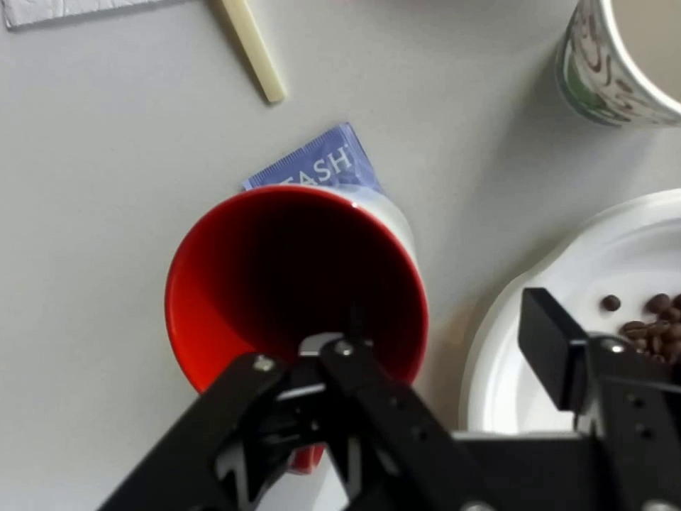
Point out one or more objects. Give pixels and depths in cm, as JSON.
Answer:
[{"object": "blue tea packet", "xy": [328, 160], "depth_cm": 26.5}]

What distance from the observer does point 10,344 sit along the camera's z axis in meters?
0.31

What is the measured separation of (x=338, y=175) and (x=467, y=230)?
0.236 ft

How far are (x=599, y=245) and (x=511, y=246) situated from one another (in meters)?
0.04

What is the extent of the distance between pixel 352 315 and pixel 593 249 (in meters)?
0.15

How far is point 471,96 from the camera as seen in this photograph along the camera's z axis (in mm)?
255

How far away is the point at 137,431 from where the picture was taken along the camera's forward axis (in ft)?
1.01

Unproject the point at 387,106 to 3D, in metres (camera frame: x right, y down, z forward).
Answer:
(0.024, -0.075, 0.261)

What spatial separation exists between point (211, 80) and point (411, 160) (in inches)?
4.39

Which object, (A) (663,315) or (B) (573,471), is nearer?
(B) (573,471)

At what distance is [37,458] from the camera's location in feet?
1.06

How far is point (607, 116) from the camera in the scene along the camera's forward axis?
7.73 inches

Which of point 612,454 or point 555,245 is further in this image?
point 555,245

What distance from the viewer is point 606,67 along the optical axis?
0.16 metres

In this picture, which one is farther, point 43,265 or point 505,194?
point 43,265

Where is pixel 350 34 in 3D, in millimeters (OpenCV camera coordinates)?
(5, -110, 259)

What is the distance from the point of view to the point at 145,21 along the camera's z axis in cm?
27.2

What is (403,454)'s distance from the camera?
0.08m
